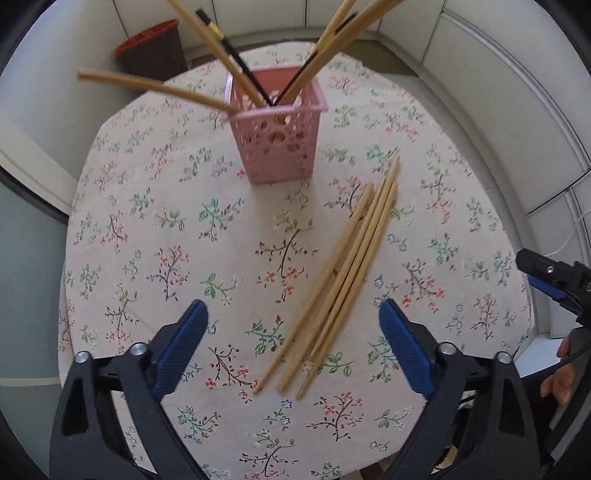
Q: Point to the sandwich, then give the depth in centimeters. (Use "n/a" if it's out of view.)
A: n/a
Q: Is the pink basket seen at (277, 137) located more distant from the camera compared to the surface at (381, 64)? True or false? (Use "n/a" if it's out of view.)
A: false
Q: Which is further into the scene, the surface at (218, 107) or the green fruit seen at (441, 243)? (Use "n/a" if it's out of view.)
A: n/a
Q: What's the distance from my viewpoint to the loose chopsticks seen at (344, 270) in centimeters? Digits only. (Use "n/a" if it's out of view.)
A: 20.4
